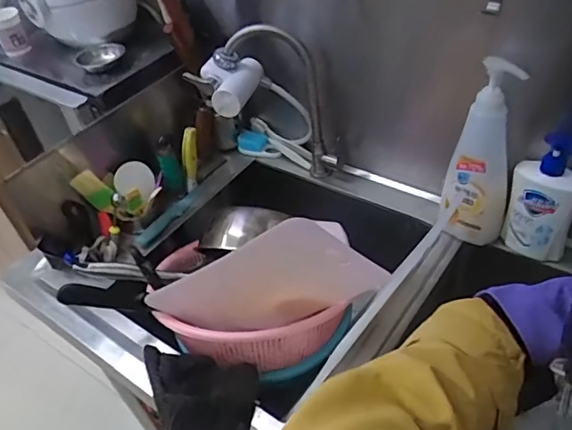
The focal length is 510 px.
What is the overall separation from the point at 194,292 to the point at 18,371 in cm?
154.6

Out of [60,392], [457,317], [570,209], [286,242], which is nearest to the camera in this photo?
[457,317]

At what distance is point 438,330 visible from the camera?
398 mm

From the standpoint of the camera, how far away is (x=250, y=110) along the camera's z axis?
1.065 metres

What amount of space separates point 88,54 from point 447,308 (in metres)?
0.939

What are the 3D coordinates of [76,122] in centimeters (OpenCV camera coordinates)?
(-39.6, -17.4, 96.7)

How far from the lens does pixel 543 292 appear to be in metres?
0.443

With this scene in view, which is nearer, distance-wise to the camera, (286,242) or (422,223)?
(286,242)

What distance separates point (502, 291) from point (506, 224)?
1.232 ft

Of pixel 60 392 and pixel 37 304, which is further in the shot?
pixel 60 392

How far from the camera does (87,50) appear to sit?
1063mm

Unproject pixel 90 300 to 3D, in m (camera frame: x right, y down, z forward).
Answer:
(-0.274, 0.120, 0.716)

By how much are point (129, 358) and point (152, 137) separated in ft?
1.643

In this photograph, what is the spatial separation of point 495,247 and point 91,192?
67.8 centimetres

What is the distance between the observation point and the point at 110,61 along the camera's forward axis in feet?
3.439

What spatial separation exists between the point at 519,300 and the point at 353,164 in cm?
60.2

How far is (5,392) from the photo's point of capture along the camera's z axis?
5.985 ft

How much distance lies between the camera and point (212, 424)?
609mm

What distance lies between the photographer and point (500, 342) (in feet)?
1.271

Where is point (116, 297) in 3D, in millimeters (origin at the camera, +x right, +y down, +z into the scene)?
(-240, 117, 723)

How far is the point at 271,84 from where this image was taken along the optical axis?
938mm

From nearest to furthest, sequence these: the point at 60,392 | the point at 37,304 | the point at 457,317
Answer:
the point at 457,317, the point at 37,304, the point at 60,392

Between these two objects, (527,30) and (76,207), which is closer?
(527,30)
